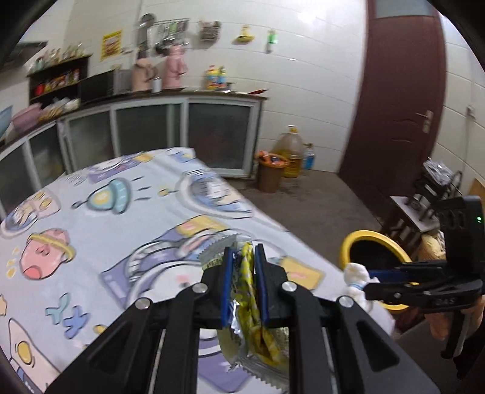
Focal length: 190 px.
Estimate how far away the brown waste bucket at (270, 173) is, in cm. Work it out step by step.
True span ≈ 19.7 cm
Edges: (258, 168), (281, 177)
Span in the image = √((281 - 258)² + (177 - 168)²) = 25 px
Distance from the camera = focal length · true span / span in the image = 190 · 19.7 / 25 = 149.7 cm
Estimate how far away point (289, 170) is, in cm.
177.3
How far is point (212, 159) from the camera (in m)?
1.349
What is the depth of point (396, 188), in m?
1.180
